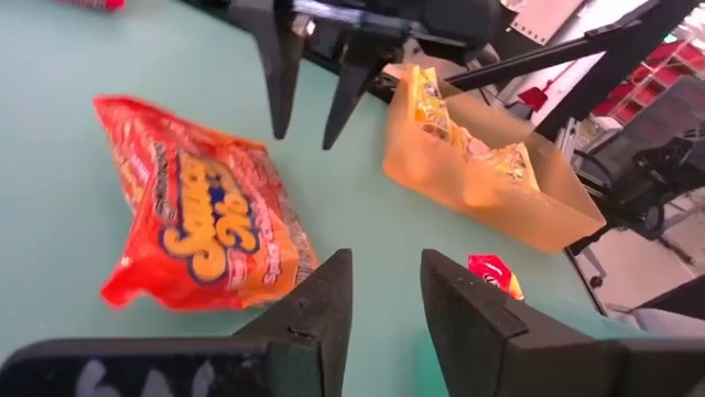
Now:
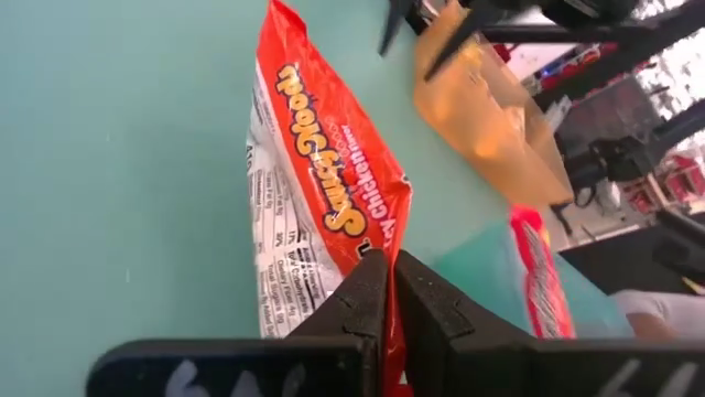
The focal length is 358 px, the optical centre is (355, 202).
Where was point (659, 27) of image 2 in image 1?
[638, 23]
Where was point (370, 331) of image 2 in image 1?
on the gripper
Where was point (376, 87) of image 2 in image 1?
[332, 165]
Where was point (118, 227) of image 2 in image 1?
out of view
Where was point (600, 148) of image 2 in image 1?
[647, 159]
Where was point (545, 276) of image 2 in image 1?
hidden
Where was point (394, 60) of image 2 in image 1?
[359, 134]
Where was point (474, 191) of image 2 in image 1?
[475, 245]
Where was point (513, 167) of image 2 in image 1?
[517, 208]
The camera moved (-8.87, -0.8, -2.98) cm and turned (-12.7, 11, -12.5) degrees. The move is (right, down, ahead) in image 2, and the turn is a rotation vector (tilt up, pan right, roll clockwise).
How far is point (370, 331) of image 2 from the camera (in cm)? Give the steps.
In image 1: it moves with the camera, so can't triangulate
Depth by eye ≈ 6.0 cm
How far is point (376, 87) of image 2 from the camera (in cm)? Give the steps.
In image 1: (332, 165)
Lens distortion: small
Without the rotation = (332, 165) rotated by (12.7, -11, 12.5) degrees = (277, 67)
Parallax in x = 277 − 376 = -99 px
Pixels from centre = 277 − 355 = -78 px
Depth = (focal length × move right − pixels from centre × move ahead) ÷ parallax = (358 × (-8.87) − (-78) × (-2.98)) ÷ (-99) = (-3175.46 − 232.44) ÷ (-99) = -3407.9 ÷ (-99) = 34.4 cm
